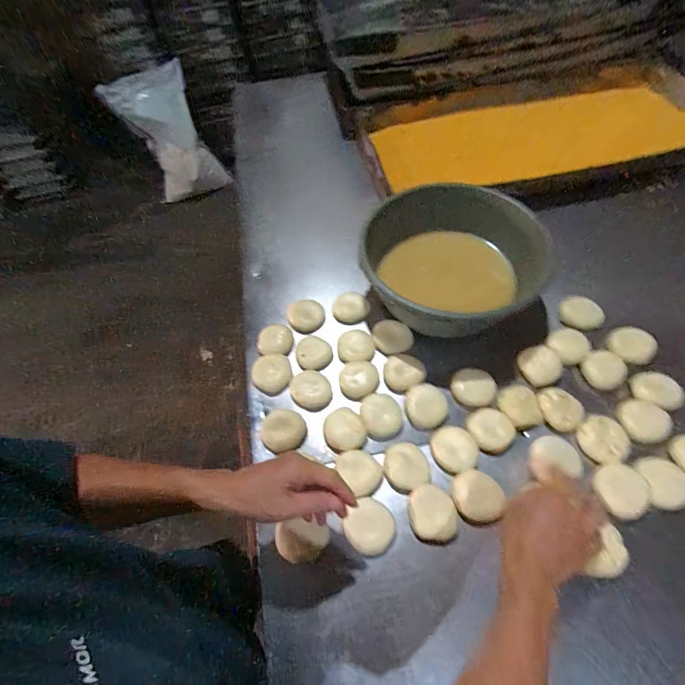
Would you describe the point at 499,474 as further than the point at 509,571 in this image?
Yes

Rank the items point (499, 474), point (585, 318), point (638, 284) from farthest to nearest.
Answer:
point (638, 284) > point (585, 318) > point (499, 474)

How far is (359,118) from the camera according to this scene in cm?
98.5

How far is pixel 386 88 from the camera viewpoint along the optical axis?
35.76 inches

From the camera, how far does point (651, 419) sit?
529 millimetres

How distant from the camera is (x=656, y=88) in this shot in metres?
0.915

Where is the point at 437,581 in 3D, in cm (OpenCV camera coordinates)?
(11.7, 29.3, 45.1)

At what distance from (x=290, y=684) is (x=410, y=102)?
116.1 centimetres

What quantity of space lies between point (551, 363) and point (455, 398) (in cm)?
15.9

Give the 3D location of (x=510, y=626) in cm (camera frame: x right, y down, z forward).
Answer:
(14.2, 24.0, 31.2)

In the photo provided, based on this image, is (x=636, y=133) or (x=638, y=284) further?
(x=636, y=133)

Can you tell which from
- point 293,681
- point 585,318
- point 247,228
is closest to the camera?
point 293,681

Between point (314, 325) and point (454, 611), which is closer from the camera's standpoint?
point (454, 611)

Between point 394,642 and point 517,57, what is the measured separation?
1.180 metres

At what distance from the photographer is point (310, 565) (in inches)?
18.40

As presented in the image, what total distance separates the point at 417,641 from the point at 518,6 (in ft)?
3.706

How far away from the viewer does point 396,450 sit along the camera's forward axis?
1.770ft

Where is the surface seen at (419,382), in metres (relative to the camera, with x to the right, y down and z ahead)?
(0.122, 0.064, 0.586)

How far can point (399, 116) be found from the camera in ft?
3.276

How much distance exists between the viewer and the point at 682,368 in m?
0.746

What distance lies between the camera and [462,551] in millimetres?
462

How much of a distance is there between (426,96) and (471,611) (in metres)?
1.071

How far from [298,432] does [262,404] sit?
8.5 centimetres
